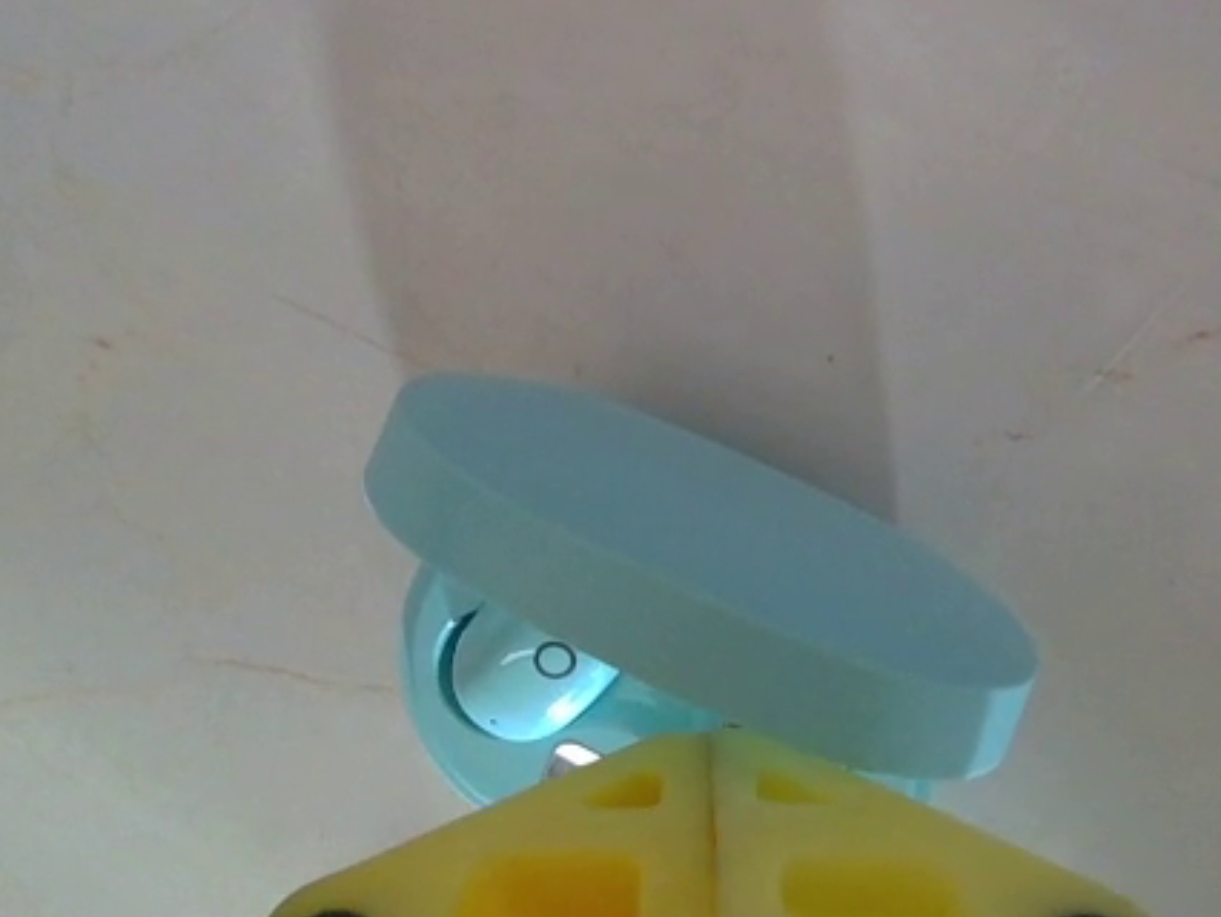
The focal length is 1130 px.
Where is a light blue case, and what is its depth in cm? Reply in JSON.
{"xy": [743, 597], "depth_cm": 7.9}
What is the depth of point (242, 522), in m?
0.146
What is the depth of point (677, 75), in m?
0.128
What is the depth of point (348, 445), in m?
0.141
